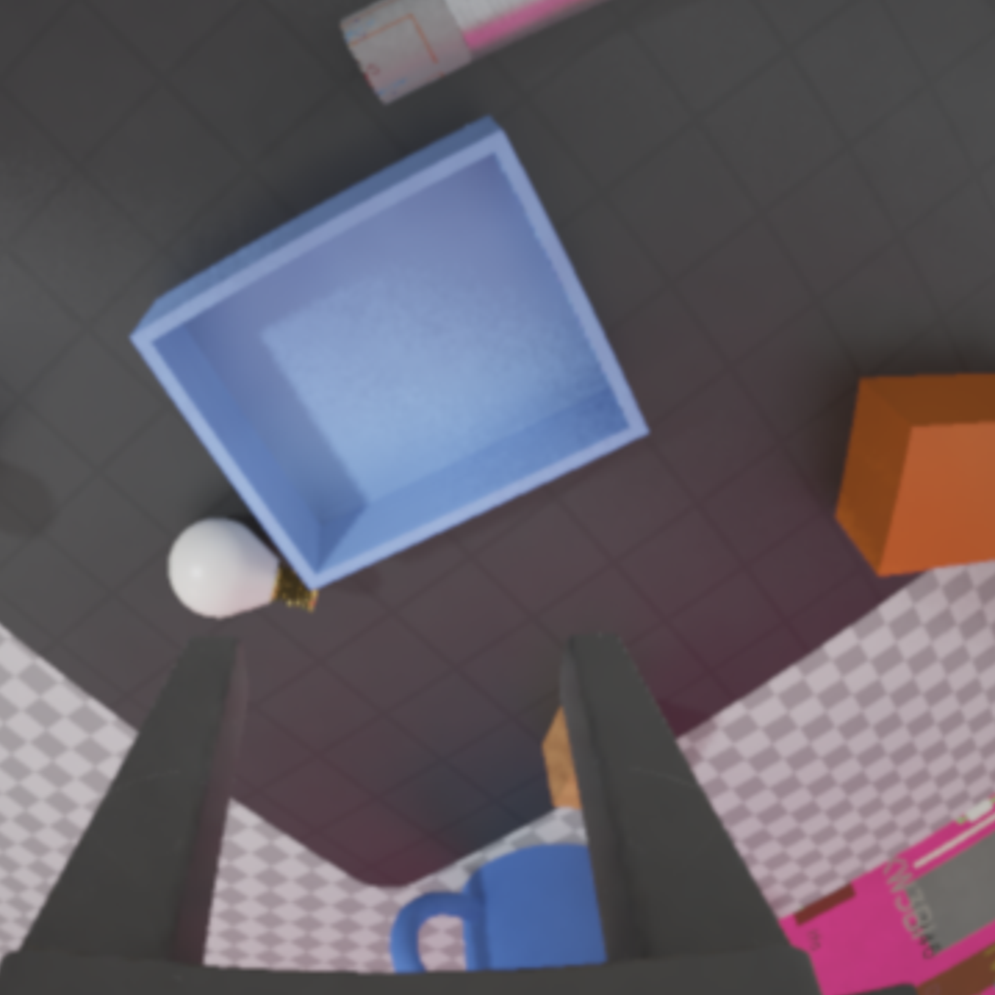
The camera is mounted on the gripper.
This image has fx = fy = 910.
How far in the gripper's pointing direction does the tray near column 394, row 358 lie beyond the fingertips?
12.8cm
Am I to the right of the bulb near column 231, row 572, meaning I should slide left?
yes
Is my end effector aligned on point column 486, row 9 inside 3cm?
no
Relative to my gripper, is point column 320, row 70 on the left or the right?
left
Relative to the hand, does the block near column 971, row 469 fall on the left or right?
right
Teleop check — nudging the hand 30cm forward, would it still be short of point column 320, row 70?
no
